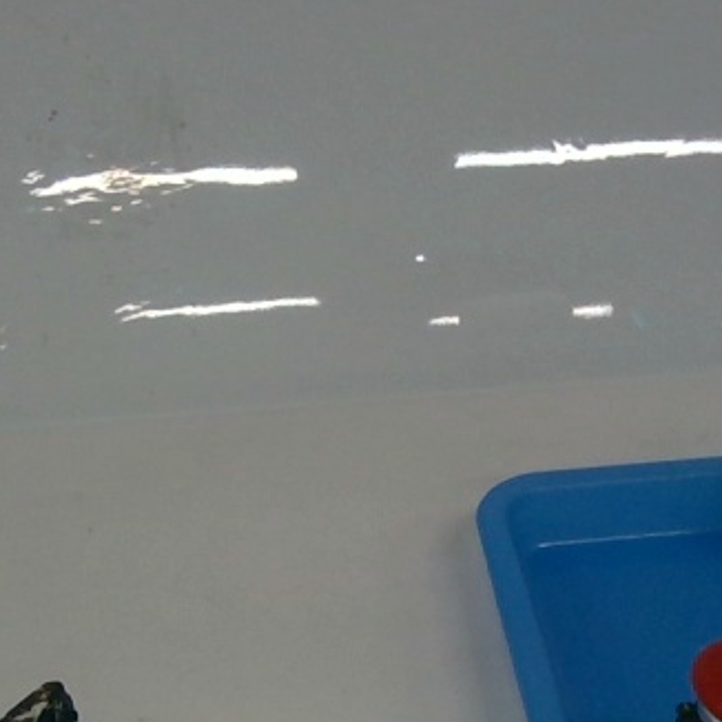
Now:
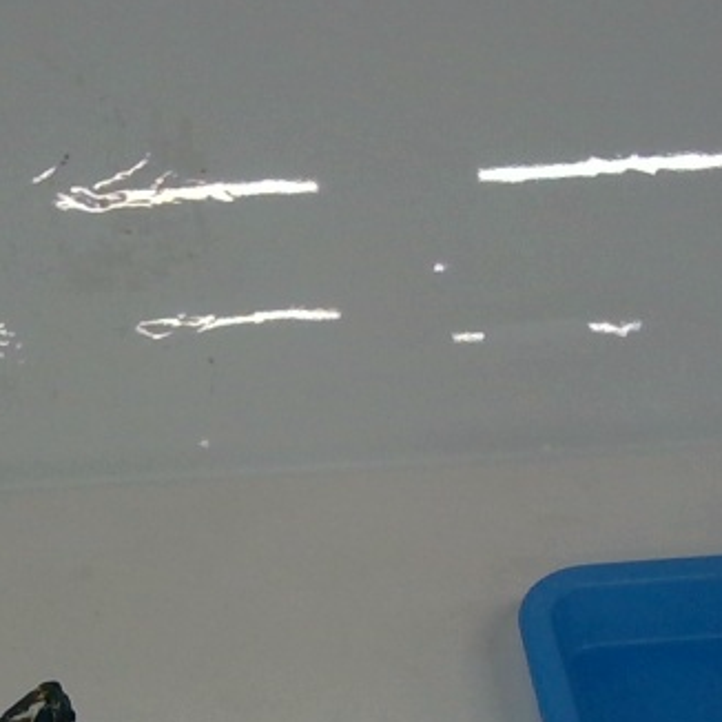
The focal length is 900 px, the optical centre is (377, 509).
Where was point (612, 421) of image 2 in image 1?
[567, 363]
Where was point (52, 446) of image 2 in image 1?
[43, 392]
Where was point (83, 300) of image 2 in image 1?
[71, 253]
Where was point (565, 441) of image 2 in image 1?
[524, 382]
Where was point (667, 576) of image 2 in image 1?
[611, 482]
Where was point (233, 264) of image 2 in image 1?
[212, 218]
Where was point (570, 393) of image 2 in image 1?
[527, 336]
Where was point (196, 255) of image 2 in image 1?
[176, 210]
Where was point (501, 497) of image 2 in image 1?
[464, 430]
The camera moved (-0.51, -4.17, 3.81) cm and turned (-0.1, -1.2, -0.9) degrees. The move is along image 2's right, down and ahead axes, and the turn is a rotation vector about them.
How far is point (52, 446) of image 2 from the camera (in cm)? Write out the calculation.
Match in image 1: (43, 392)
Lens distortion: small
Corrected for the turn = (43, 392) rotated by (0.1, 1.2, 0.9) degrees = (66, 386)
Shift in y = 386 - 446 = -60 px
Pixels from centre = 386 - 509 = -123 px
Depth = (focal length * move down - pixels from centre * move ahead) / shift = (900 * (-4.17) - (-123) * 3.81) / (-60) = (-3753 - (-468.63)) / (-60) = -3284.37 / (-60) = 54.7 cm
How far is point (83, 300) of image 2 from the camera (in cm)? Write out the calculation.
Match in image 1: (71, 253)
Lens distortion: small
Corrected for the turn = (71, 253) rotated by (0.1, 1.2, 0.9) degrees = (96, 248)
Shift in y = 248 - 300 = -52 px
Pixels from centre = 248 - 509 = -261 px
Depth = (focal length * move down - pixels from centre * move ahead) / shift = (900 * (-4.17) - (-261) * 3.81) / (-52) = (-3753 - (-994.41)) / (-52) = -2758.59 / (-52) = 53.0 cm
